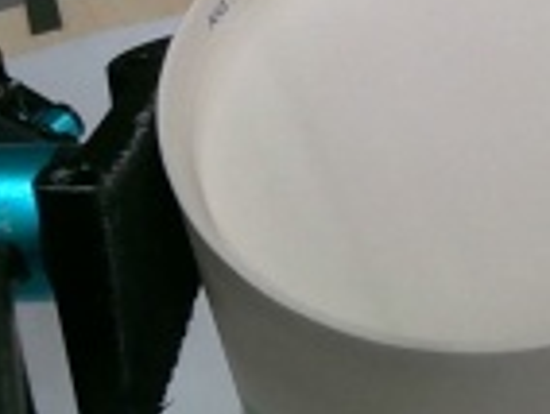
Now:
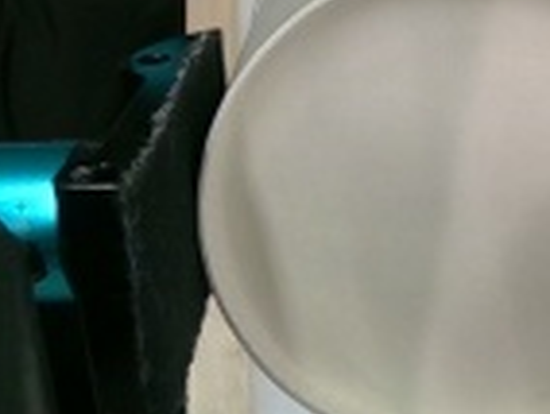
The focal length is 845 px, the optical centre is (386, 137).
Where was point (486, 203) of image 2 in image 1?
moved
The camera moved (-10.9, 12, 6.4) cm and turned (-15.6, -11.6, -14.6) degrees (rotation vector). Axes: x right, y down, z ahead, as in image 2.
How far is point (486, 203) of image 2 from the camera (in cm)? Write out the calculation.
In image 1: it moved, so can't triangulate
Depth ≈ 8.7 cm
